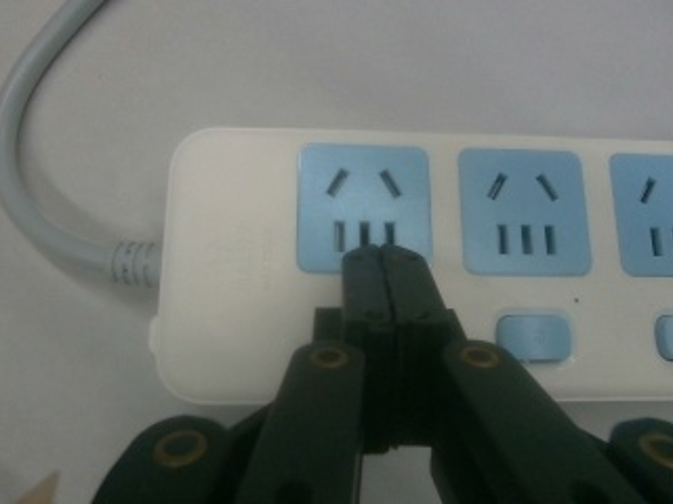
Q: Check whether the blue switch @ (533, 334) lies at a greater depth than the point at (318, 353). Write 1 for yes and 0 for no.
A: 1
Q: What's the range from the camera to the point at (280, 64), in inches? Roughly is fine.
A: 6in
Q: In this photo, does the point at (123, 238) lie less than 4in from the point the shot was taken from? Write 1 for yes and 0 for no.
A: 0
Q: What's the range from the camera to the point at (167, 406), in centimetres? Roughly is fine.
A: 13cm
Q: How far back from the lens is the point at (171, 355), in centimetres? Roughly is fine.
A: 11cm
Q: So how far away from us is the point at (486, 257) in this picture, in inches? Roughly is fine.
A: 4in
